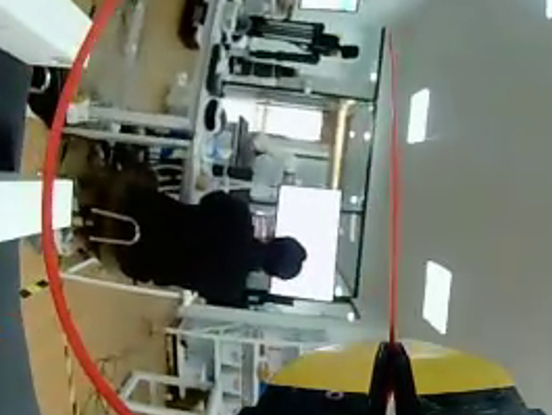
Prompt: Camera-to-point at (346,69) range in cm?
Response: approx. 568 centimetres

Prompt: Which is more close to camera, the point at (442,201) or the point at (498,134)?
Response: the point at (498,134)

Prompt: Tell me how far into the scene the point at (194,21) sits, measured from the camera. Give it in cm.
Response: approx. 380 centimetres

Prompt: Estimate the real-world distance between the point at (498,134) and the point at (369,303). Give it in cm.
Response: approx. 353 centimetres

Prompt: What's the z-distance of the point at (465,276) from the camera in cm?
Response: approx. 324 centimetres

Prompt: depth of the point at (121,397)
Give it in cm.
Response: approx. 291 centimetres

